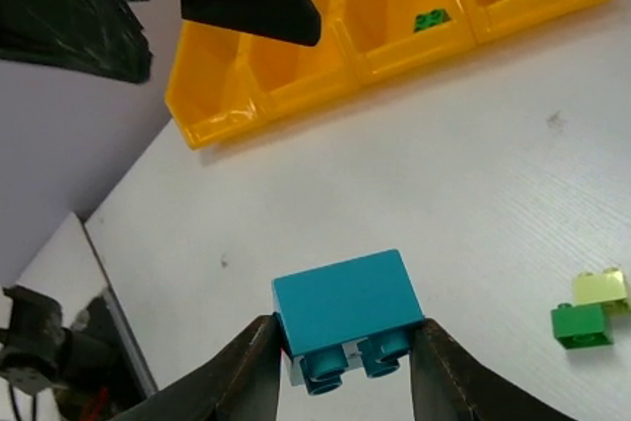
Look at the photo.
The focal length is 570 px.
**Question:** The yellow-green brick at (x=605, y=288) should sit in the middle of the final image. Adding canvas is not allowed, only trimming: which side, left or right?
**Answer:** Left.

**Question:** Would a camera move just long enough to touch the blue brick at (x=351, y=312) be too short to touch the green brick at (x=579, y=327)?
**Answer:** Yes.

**Question:** If the yellow-green brick at (x=605, y=288) were nudged slightly to the left in the image, would the gap between it and the blue brick at (x=351, y=312) in the photo shrink?
**Answer:** Yes.

**Question:** For a person standing where the camera is and facing the same way, which hand, left or right, is farther from the green brick at (x=579, y=327)?
**Answer:** Left.

**Question:** To carry the green brick at (x=579, y=327) over to the blue brick at (x=351, y=312), should the arm head toward the left side of the frame?
**Answer:** Yes.

